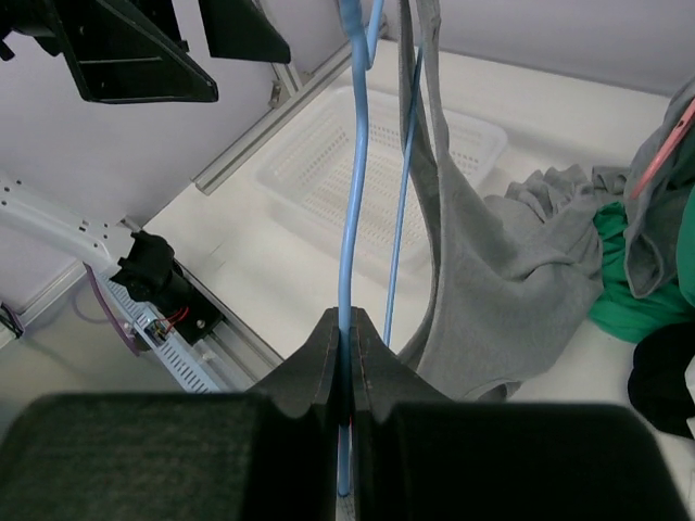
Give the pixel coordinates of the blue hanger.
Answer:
[353,217]

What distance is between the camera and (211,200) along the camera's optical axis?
0.863m

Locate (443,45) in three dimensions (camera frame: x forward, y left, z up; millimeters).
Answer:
(949, -214, 499)

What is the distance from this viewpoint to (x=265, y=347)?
0.631 metres

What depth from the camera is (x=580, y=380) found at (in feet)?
1.605

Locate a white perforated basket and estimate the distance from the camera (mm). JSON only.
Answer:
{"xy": [315, 174], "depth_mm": 788}

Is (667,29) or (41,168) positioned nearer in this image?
(667,29)

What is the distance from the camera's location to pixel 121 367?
69.1cm

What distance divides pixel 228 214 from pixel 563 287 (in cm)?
60.2

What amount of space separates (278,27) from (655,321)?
0.912 metres

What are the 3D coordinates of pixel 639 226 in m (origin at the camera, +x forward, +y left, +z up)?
(0.397, -0.275, 0.038)

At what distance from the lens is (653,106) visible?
0.680m

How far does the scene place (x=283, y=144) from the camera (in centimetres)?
72.4

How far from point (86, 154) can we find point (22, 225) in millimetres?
328

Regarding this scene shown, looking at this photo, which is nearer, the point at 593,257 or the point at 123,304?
the point at 593,257

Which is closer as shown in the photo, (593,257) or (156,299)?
(593,257)

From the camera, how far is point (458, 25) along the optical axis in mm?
885

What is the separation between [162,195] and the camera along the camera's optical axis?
37.31 inches

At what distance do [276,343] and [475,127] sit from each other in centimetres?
43.4
